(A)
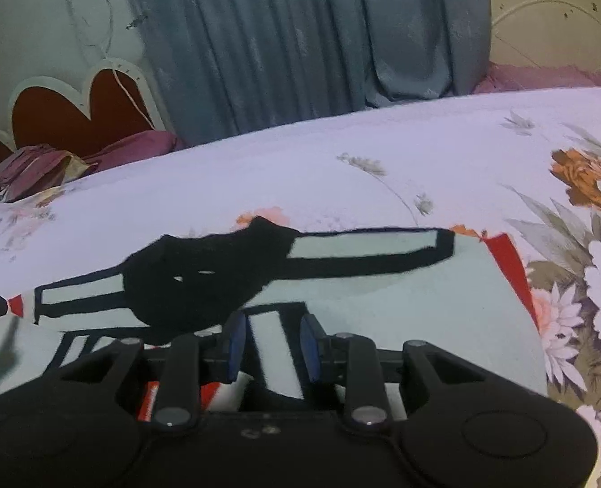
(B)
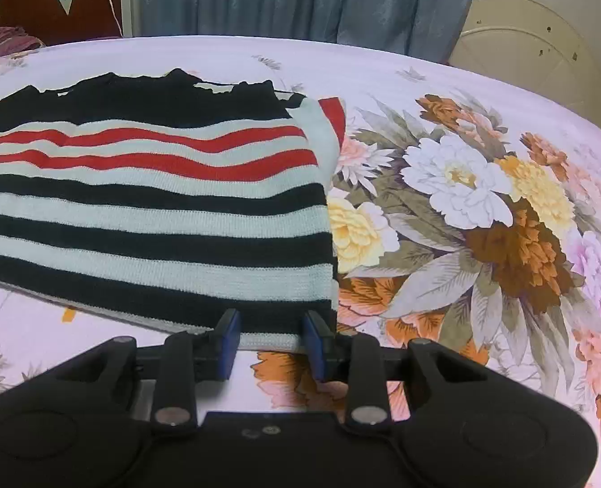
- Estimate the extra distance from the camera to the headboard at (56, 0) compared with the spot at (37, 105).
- 73.6cm
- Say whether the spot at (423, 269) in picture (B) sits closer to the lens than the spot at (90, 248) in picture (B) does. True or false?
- False
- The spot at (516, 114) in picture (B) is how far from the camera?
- 43.9cm
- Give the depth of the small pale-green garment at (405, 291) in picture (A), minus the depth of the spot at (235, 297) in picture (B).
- 4.2cm
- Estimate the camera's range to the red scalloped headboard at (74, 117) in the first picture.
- 134.0cm
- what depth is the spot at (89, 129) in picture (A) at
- 138.5cm
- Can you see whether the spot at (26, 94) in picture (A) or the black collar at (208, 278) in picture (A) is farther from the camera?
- The spot at (26, 94) in picture (A)
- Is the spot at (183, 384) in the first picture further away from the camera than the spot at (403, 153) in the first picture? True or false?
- False
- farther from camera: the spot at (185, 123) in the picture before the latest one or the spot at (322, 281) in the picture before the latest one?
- The spot at (185, 123) in the picture before the latest one
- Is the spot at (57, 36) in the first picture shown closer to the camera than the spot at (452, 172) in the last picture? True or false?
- False
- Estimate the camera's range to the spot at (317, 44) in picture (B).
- 50.2cm
